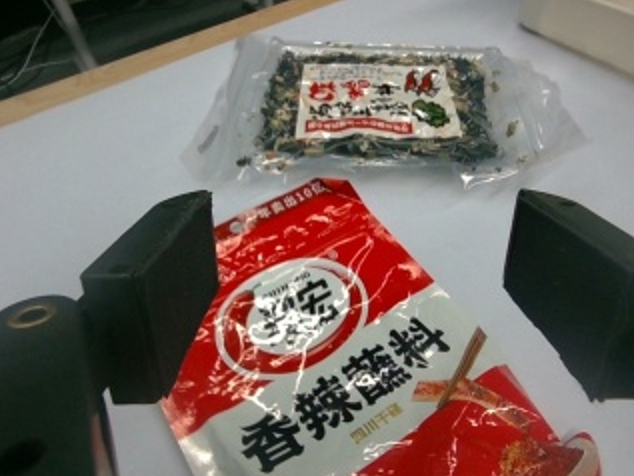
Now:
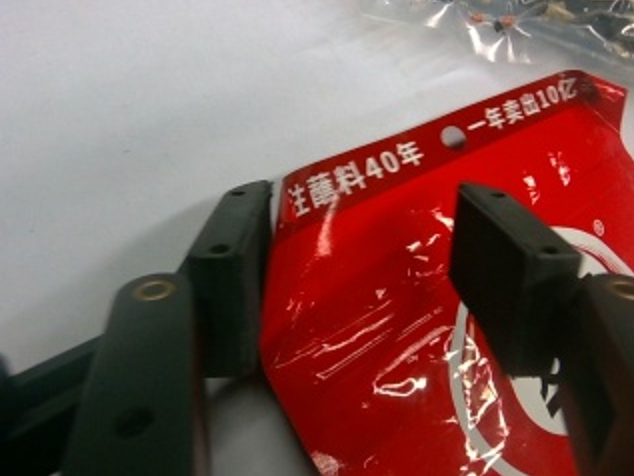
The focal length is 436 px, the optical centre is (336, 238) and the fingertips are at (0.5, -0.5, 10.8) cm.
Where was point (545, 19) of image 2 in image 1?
[305, 157]
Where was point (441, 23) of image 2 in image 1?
[243, 177]
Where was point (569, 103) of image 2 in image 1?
[320, 194]
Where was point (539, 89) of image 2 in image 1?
[297, 192]
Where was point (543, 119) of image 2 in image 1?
[300, 206]
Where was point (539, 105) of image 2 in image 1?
[296, 200]
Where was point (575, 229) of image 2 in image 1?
[314, 258]
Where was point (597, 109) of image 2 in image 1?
[340, 193]
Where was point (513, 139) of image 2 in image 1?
[276, 220]
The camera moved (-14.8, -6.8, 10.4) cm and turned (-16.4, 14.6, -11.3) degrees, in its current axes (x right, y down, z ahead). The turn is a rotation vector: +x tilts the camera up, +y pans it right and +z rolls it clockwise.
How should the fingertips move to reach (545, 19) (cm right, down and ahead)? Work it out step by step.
Same point in image 1: (305, 157)
Lens distortion: small
Without the rotation = (305, 157) rotated by (16.4, -14.6, 11.3) degrees = (212, -9)
Parallax in x = 212 − 545 = -333 px
Pixels from centre = 212 − 336 = -124 px
Depth = (focal length × move right − pixels from centre × move ahead) / parallax = (436 × (-14.8) − (-124) × 10.4) / (-333) = (-6452.8 − (-1289.6)) / (-333) = -5163.2 / (-333) = 15.5 cm
Right of the camera = (x − centre x) × depth / focal length = (545 − 336) × 15.5 / 436 = 7.4 cm
Down from the camera = (y − centre y) × depth / focal length = (19 − 238) × 15.5 / 436 = -7.8 cm
Offset = (right, down, depth) − fingertips = (7.4, -7.8, 15.5) − (0.5, -0.5, 10.8) = (6.9, -7.3, 4.7) cm
Between the fingers? no
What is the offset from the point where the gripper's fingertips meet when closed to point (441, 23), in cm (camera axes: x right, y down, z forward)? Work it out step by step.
Same point in image 1: (243, 177)
Lens distortion: small
Without the rotation = (243, 177) rotated by (16.4, -14.6, 11.3) degrees = (132, -6)
Parallax in x = 132 − 441 = -309 px
Pixels from centre = 132 − 336 = -204 px
Depth = (focal length × move right − pixels from centre × move ahead) / parallax = (436 × (-14.8) − (-204) × 10.4) / (-309) = (-6452.8 − (-2121.6)) / (-309) = -4331.2 / (-309) = 14.0 cm
Right of the camera = (x − centre x) × depth / focal length = (441 − 336) × 14.0 / 436 = 3.4 cm
Down from the camera = (y − centre y) × depth / focal length = (23 − 238) × 14.0 / 436 = -6.9 cm
Offset = (right, down, depth) − fingertips = (3.4, -6.9, 14.0) − (0.5, -0.5, 10.8) = (2.9, -6.4, 3.2) cm
Between the fingers? no
